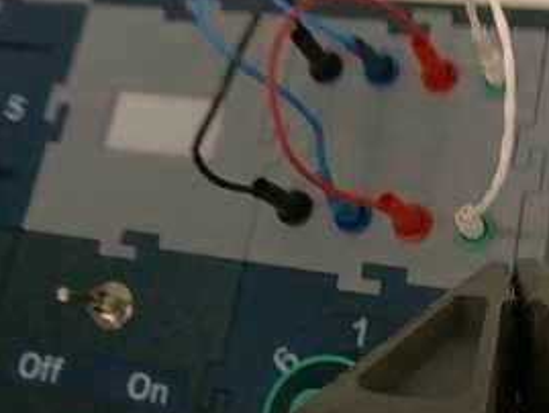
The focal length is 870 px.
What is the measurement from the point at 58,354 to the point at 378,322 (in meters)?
0.126

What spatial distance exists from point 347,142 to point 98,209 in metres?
0.104

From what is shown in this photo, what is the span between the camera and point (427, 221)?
0.307m

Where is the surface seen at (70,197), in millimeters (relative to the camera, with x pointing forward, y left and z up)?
(373, 78, 5)

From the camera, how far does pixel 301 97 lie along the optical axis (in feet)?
1.125

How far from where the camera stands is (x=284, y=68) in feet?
1.143

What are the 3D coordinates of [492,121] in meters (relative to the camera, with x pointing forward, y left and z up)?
(0.308, -0.080, 0.031)

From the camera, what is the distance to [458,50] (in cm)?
32.1

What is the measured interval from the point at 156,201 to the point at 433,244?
0.373ft

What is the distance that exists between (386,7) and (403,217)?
0.087m

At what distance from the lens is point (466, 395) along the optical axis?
8.9 cm

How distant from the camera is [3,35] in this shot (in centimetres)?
40.8

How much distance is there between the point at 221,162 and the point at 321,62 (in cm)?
5.6

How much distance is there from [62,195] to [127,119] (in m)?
0.039

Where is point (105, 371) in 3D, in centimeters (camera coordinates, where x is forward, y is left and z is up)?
(34.7, 5.9, -6.0)

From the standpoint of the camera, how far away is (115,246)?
1.176 feet

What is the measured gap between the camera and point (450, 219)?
306mm

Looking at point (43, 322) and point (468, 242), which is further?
point (43, 322)

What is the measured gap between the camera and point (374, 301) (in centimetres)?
31.0
